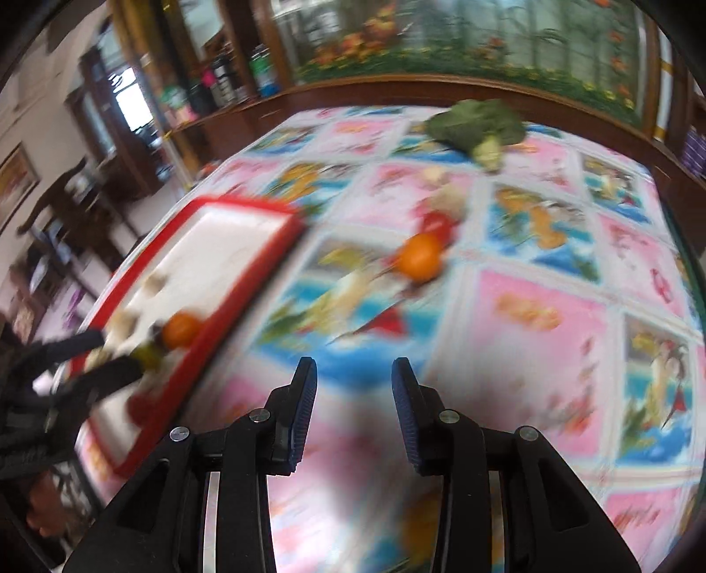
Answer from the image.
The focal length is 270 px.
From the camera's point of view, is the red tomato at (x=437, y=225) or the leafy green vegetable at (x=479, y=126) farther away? leafy green vegetable
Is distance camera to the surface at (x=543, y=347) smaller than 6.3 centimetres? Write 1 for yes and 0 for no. 0
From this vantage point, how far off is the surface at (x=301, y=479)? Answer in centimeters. 13.1
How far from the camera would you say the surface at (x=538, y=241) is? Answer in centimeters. 20.2
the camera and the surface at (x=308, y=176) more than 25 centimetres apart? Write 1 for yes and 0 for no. 1
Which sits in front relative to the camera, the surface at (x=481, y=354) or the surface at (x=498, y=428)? surface at (x=498, y=428)
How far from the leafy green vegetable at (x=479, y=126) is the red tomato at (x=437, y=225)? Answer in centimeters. 18.0
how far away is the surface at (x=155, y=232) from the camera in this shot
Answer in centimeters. 32.8
